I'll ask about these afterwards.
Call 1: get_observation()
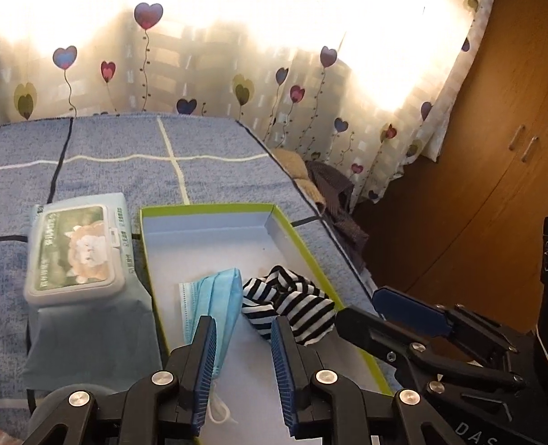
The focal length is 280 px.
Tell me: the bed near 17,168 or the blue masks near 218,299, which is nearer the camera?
The blue masks
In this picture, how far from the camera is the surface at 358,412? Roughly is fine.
Approx. 6 cm
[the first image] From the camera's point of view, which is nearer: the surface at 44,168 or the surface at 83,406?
The surface at 83,406
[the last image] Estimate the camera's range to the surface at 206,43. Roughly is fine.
Approx. 47 cm
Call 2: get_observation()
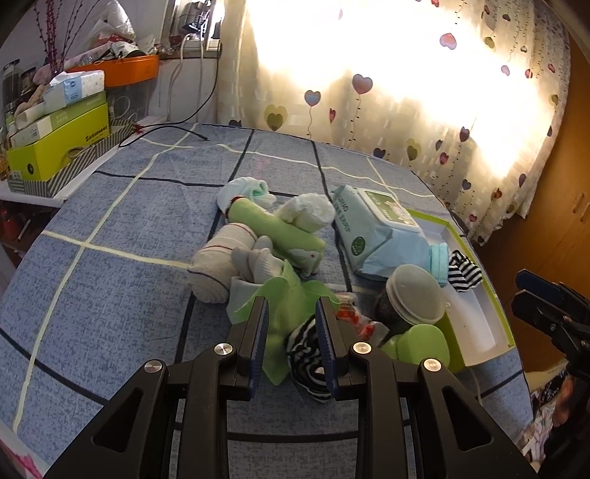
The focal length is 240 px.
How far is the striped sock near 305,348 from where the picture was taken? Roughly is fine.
Approx. 16 cm
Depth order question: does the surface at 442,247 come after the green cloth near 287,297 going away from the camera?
Yes
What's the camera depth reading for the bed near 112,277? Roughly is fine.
Approx. 19 cm
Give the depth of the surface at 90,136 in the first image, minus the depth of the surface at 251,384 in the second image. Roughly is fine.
29 cm
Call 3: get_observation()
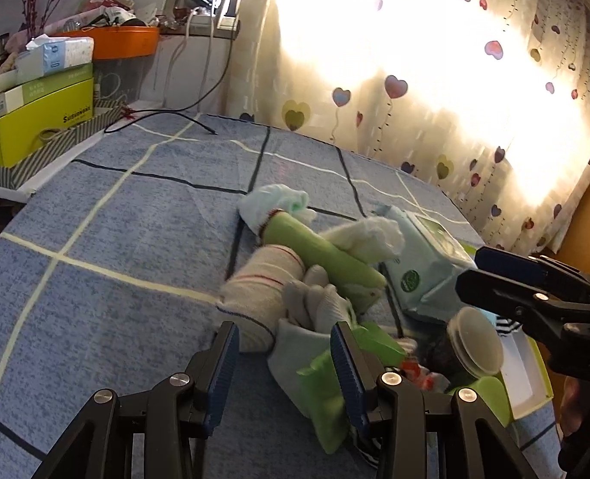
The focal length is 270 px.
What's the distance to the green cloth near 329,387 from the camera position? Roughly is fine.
Approx. 12 cm
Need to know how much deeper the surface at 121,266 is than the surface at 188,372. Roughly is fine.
Approx. 11 cm
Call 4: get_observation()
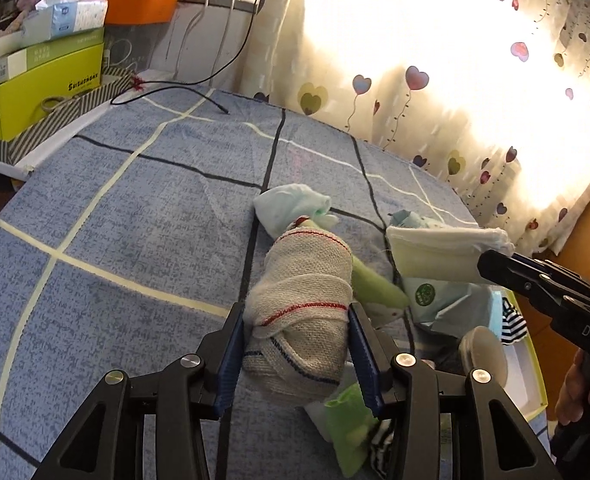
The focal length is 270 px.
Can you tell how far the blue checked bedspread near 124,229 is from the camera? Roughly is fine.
Approx. 19 cm
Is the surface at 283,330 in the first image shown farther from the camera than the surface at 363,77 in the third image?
No
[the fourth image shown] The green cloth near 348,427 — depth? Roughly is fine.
Approx. 12 cm
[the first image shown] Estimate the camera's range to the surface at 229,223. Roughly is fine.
Approx. 30 cm
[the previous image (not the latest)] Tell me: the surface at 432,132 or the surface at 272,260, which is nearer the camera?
The surface at 272,260
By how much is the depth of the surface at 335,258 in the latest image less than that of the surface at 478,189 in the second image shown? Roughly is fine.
65 cm
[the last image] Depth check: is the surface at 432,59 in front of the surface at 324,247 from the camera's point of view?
No
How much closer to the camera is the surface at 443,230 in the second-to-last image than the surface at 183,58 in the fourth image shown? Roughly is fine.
23 cm
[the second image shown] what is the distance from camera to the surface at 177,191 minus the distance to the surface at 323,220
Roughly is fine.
Approx. 10 cm
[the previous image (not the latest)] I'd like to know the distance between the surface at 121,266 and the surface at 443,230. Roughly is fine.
Approx. 34 cm
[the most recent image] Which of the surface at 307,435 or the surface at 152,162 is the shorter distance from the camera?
The surface at 307,435
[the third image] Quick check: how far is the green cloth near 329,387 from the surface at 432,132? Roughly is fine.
Approx. 73 cm
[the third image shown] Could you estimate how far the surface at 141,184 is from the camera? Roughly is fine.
Approx. 28 cm
